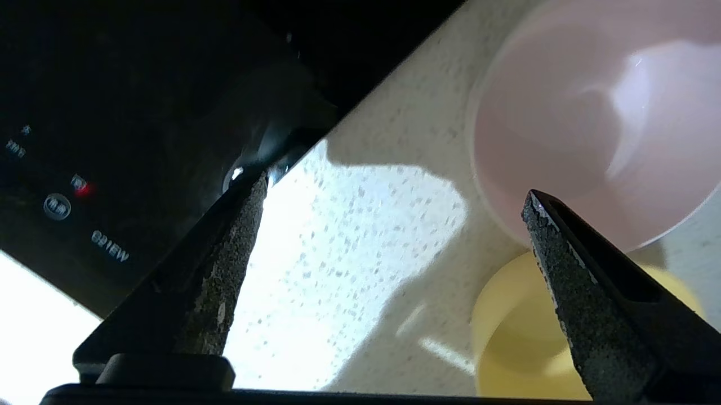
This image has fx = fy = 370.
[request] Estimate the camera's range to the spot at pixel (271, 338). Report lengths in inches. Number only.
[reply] 9.1
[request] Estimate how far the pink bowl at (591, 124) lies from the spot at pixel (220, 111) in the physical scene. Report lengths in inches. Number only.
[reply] 7.7
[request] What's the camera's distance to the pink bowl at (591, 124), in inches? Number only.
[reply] 7.7
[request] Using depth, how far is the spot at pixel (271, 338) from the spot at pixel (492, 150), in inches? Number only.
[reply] 6.8
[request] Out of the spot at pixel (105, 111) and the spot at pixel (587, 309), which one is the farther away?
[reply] spot at pixel (105, 111)
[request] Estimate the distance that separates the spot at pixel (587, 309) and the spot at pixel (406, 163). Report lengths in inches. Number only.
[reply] 5.1
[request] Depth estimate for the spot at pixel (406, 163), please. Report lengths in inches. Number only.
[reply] 7.8
